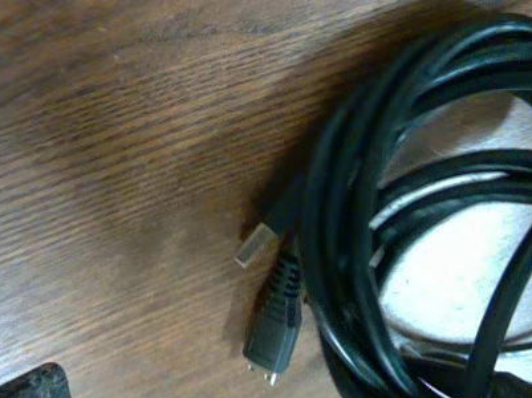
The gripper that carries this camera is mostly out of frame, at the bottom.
What's the spacing between the jaw tips and the small plug located at [273, 333]? A rough figure will do. Tell me briefly.
Roughly 39 mm.
